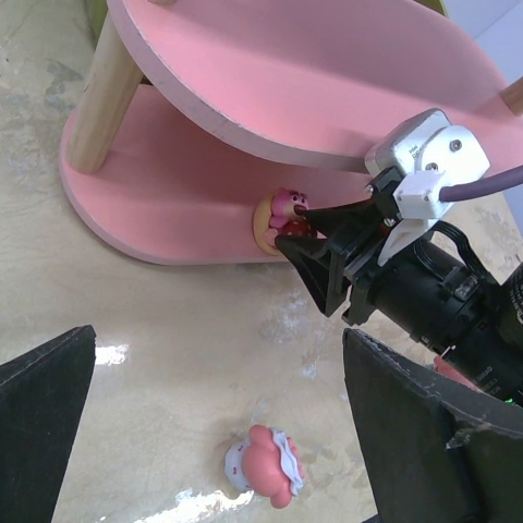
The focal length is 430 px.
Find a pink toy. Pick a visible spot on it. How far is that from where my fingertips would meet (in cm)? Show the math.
Where the fingertips would meet: at (216, 335), depth ≈ 14.8 cm
Pink toy: at (263, 463), depth ≈ 30.3 cm
Ahead = object depth − fingertip depth = 30.3 − 14.8 = 15.5 cm
Right of the fingertips ≈ 2.5 cm
Down from the fingertips ≈ 11.8 cm
Total distance = √(ahead² + right² + down²) = √(15.5² + 2.5² + 11.8²) = 19.6 cm
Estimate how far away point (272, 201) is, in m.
0.382
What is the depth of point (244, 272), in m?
0.417
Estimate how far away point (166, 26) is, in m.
0.203
